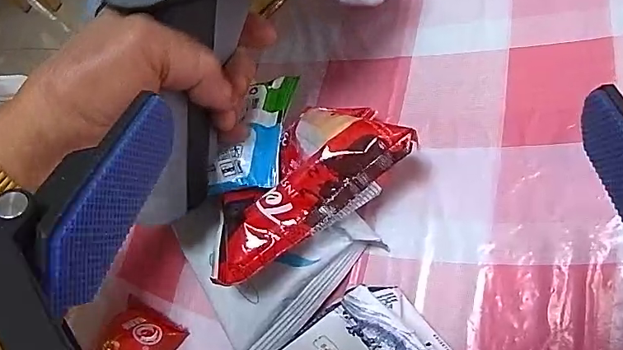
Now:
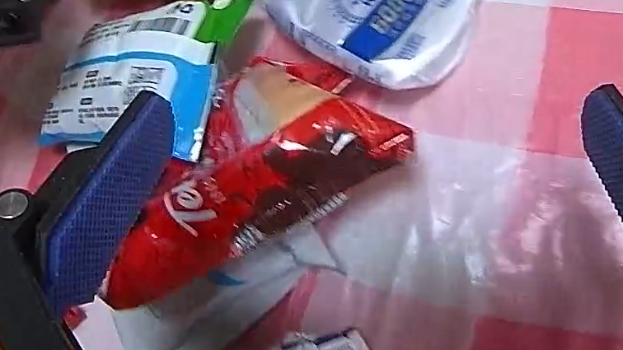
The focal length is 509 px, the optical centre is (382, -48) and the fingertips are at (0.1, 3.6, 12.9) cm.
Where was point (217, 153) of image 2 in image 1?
[288, 174]
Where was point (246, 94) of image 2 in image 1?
[303, 129]
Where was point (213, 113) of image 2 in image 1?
[283, 150]
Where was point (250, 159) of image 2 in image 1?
[311, 165]
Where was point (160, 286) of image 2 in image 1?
[256, 264]
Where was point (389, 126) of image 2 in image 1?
[400, 130]
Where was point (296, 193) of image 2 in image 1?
[344, 183]
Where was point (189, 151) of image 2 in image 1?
[272, 179]
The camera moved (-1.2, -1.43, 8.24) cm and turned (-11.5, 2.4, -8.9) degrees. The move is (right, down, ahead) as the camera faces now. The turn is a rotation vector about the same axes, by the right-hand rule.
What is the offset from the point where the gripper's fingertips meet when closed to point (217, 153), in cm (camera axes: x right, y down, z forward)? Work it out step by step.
Same point in image 1: (288, 174)
Lens distortion: significant, but it mostly cancels in the depth
Corrected for the turn = (288, 174) rotated by (11.5, -2.4, 8.9) degrees = (248, 45)
Shift in y = 45 - 153 = -108 px
Pixels from centre = 45 - (-48) = 93 px
Depth = (focal length · move down - pixels from centre · move ahead) / shift = (509 · (-1.43) - 93 · 8.24) / (-108) = (-727.87 - 766.32) / (-108) = -1494.19 / (-108) = 13.8 cm
Right of the camera ≈ -4.9 cm
Down from the camera ≈ 6.0 cm
From the fingertips = (right, down, depth) - fingertips = (-4.9, 6.0, 13.8) - (0.1, 3.6, 12.9) = (-5.0, 2.4, 0.9) cm
Between the fingers? no
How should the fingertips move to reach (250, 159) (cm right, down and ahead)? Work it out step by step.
Same point in image 1: (311, 165)
Lens distortion: significant, but it mostly cancels in the depth
Corrected for the turn = (311, 165) rotated by (11.5, -2.4, 8.9) degrees = (271, 40)
Shift in y = 40 - 159 = -119 px
Pixels from centre = 40 - (-48) = 88 px
Depth = (focal length · move down - pixels from centre · move ahead) / shift = (509 · (-1.43) - 88 · 8.24) / (-119) = (-727.87 - 725.12) / (-119) = -1452.99 / (-119) = 12.2 cm
Right of the camera ≈ -3.5 cm
Down from the camera ≈ 5.4 cm
From the fingertips = (right, down, depth) - fingertips = (-3.5, 5.4, 12.2) - (0.1, 3.6, 12.9) = (-3.6, 1.8, -0.7) cm
Between the fingers? maybe
